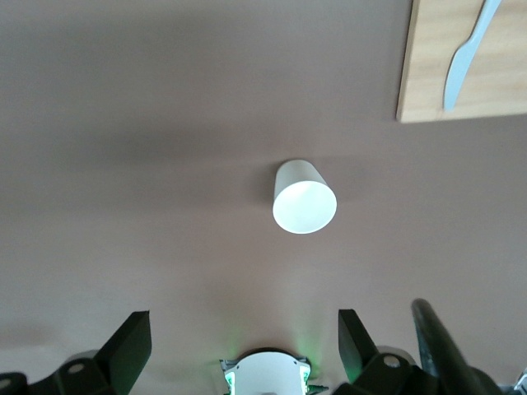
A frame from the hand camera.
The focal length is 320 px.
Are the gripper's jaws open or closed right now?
Open, with a wide gap.
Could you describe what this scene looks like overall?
A white cup-like cylinder lies on a plain greyish-brown surface, with a light blue knife on a wooden board at the top right. Dark gripper parts reach in from the bottom corners, and a rounded white piece with a green glow beside it sits between them.
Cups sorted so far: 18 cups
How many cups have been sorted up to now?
So far, 18 cups have been sorted.
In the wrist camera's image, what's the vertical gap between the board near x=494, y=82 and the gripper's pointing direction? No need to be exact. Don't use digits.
seven inches up
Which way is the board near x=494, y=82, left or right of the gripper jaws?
right
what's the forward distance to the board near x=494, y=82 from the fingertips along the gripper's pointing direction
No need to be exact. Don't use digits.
nine inches
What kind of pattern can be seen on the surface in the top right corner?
A pale wood grain.
